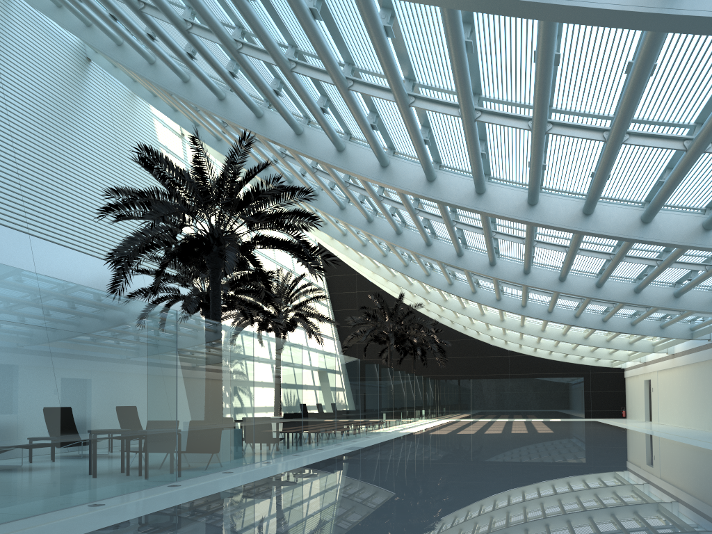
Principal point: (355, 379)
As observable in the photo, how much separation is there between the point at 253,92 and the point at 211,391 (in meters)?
6.25

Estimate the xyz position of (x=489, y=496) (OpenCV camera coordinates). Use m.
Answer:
(1.75, 1.52, 7.94)

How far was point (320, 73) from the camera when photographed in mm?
8808

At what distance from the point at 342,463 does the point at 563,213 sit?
6.32m

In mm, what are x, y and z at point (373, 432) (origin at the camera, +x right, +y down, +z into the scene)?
(648, 1913, 22158)

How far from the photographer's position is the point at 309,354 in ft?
50.6

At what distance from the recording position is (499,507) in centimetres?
706

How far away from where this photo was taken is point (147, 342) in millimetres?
8623

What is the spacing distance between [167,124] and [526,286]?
16702mm

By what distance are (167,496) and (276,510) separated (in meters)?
1.87

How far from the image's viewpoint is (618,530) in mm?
5762

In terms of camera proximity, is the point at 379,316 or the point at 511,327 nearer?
the point at 511,327

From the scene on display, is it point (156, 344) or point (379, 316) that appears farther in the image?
point (379, 316)

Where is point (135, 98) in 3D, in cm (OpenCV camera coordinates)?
(-845, -1078, 2321)

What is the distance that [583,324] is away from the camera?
22.0 metres

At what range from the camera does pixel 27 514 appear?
6454mm

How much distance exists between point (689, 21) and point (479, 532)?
4.56 metres

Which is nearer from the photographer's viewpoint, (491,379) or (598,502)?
(598,502)

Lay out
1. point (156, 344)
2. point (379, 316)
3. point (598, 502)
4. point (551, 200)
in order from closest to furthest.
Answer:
1. point (598, 502)
2. point (156, 344)
3. point (551, 200)
4. point (379, 316)

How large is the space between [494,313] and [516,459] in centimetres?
1689

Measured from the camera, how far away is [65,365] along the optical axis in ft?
23.1

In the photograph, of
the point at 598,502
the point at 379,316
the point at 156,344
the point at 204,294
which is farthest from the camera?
the point at 379,316

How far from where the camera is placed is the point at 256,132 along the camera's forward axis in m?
12.2
